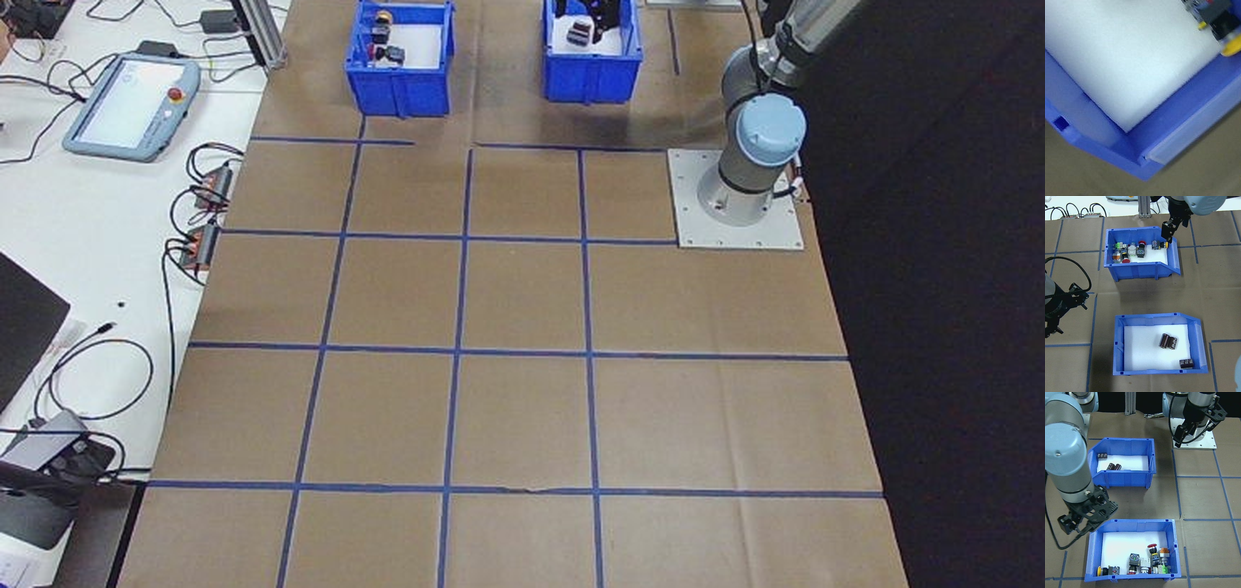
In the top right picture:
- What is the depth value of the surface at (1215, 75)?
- ~33.4 centimeters
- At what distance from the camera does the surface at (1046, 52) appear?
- ~34.7 centimeters
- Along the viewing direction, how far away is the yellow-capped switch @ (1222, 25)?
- ~31.9 centimeters
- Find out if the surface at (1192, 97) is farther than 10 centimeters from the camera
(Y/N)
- Y
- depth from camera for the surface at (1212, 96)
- ~31.2 centimeters
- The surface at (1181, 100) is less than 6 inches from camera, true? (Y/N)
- N
